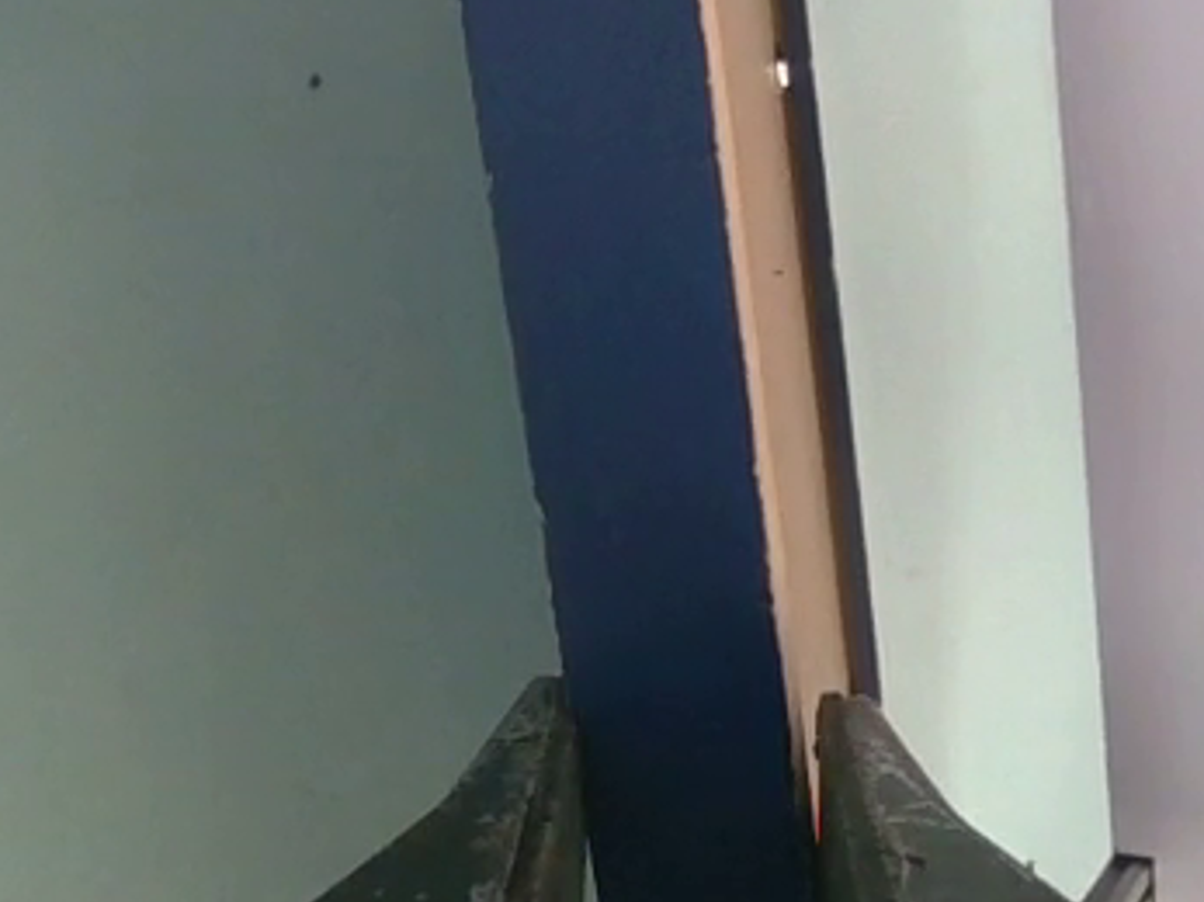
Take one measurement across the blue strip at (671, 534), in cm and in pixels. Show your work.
Real size ≈ 1.8 cm
Edges: (549, 551), (763, 523)
Size in pixels = √((763 − 549)² + (551 − 523)²) = 216 px
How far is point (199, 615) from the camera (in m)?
0.27
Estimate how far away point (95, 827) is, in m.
0.25
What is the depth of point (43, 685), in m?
0.24
